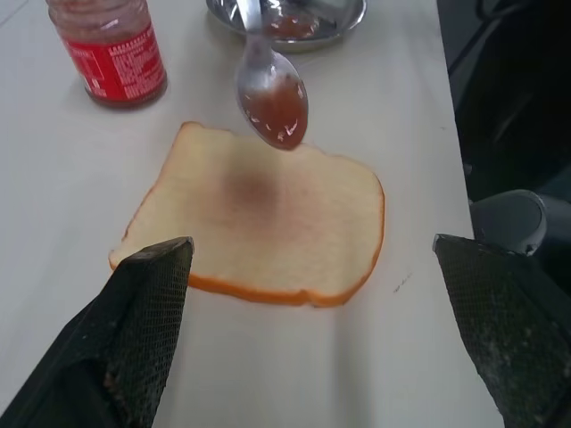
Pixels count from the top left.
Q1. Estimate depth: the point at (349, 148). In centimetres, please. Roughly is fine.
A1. Approx. 24 centimetres.

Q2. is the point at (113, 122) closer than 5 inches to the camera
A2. No.

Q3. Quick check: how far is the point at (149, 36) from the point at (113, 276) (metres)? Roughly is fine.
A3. Approx. 0.21 metres.

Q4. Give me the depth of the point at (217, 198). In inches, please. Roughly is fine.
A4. Approx. 8 inches.

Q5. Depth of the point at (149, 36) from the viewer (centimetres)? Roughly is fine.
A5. Approx. 23 centimetres.

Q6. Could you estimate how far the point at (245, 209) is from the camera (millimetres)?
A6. Approx. 191 millimetres.

